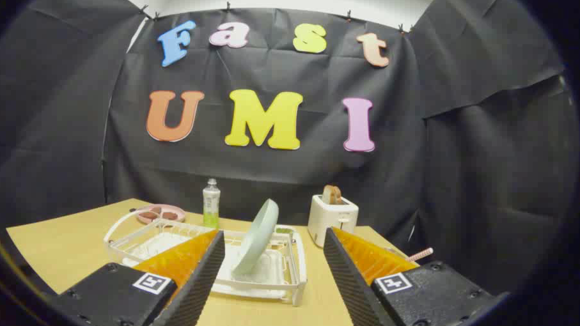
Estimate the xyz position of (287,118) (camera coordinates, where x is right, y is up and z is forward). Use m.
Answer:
(-0.010, 0.229, 0.911)

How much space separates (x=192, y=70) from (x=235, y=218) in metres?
0.855

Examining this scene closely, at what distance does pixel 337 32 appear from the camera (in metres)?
0.940

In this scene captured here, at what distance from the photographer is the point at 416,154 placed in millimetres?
943

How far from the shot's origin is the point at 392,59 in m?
0.949

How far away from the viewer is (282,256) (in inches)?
20.29

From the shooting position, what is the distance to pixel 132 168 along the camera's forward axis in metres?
0.807

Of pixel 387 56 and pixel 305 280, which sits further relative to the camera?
pixel 387 56

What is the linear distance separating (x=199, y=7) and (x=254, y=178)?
1294 millimetres

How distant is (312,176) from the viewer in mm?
918

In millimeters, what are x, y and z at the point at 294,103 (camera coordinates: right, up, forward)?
(23, 315, 914)

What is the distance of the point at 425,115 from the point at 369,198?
61.9 centimetres

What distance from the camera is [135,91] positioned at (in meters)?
0.803

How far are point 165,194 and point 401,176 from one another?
1171 mm

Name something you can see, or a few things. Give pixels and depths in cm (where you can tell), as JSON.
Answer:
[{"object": "white toaster", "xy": [331, 220], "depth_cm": 60.3}, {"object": "white wire dish rack", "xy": [290, 273]}, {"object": "wooden table", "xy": [54, 248]}, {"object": "clear bottle", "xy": [211, 204]}, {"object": "pale green round plate", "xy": [257, 238]}]

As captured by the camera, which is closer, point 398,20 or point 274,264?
point 274,264

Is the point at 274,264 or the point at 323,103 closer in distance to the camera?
the point at 274,264

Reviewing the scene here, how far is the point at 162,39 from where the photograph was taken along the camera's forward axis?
31.74 inches
